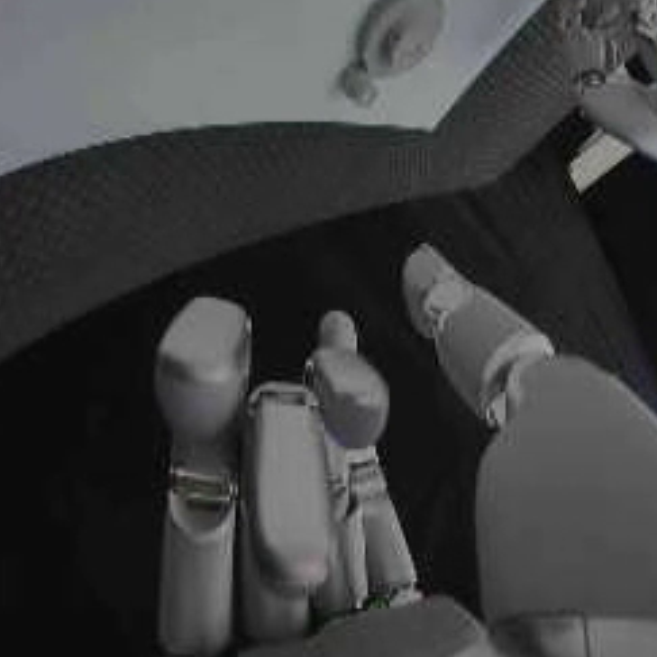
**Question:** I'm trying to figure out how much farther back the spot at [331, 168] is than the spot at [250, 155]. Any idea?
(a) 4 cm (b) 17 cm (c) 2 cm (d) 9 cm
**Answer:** (d)

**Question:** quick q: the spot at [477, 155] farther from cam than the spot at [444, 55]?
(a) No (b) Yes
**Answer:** (b)

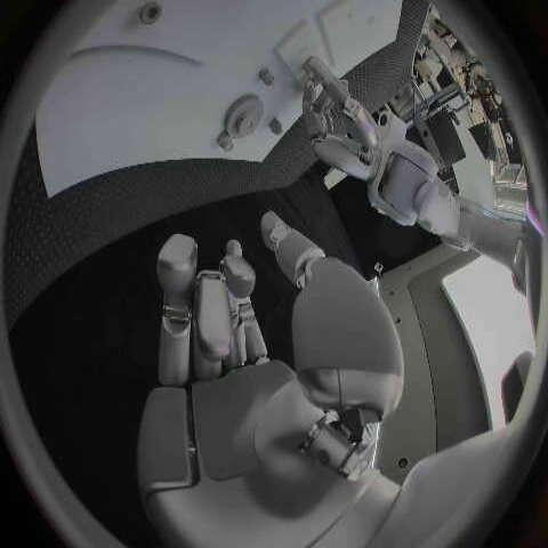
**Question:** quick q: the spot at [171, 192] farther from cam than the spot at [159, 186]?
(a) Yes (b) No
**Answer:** (a)

